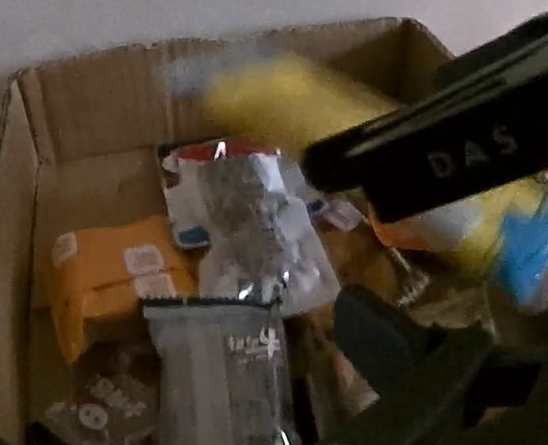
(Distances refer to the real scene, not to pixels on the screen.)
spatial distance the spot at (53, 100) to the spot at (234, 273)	163 mm
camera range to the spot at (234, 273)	252 mm
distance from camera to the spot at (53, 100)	325 mm
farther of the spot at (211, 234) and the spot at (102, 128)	the spot at (102, 128)
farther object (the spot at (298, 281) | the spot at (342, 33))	the spot at (342, 33)
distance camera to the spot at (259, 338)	228 mm
